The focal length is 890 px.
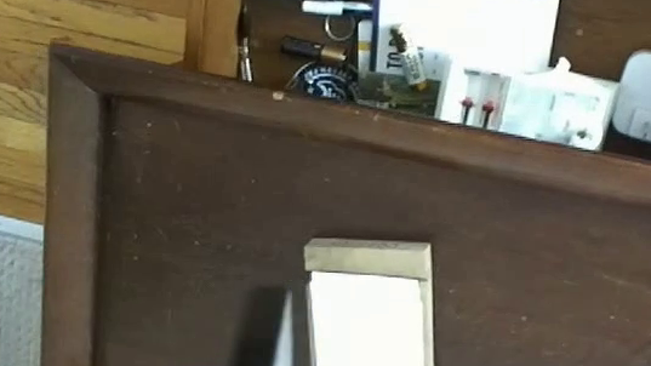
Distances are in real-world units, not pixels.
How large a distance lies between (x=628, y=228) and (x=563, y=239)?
0.129 ft

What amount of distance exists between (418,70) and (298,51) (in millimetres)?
94

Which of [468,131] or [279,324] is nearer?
[279,324]

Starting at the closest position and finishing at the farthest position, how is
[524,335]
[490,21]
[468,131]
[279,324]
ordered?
[279,324] < [468,131] < [524,335] < [490,21]

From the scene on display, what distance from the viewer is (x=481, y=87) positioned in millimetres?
607

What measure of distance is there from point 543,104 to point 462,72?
6.0cm

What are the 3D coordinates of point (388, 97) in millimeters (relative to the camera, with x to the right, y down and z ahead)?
(47, -63, 655)

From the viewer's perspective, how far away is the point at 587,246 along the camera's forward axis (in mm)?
539

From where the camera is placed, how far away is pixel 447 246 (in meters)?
0.566

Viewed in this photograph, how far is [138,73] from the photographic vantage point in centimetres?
57.1

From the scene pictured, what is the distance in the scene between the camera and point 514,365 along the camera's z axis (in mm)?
573

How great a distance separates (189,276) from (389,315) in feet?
0.496

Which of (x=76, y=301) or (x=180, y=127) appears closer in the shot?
(x=180, y=127)

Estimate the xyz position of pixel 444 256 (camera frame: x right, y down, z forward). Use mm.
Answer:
(77, 47, 568)

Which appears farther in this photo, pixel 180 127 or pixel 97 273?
pixel 97 273

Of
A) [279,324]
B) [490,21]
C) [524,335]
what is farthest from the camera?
[490,21]

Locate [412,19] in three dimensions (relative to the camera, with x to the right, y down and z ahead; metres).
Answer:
(0.062, -0.115, 0.630)

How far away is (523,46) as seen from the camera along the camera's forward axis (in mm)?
612

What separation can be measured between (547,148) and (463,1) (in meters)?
0.155

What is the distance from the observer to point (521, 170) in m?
0.517

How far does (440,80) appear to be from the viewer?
640mm

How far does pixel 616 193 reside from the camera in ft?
1.663

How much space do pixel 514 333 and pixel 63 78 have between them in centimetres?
33.6
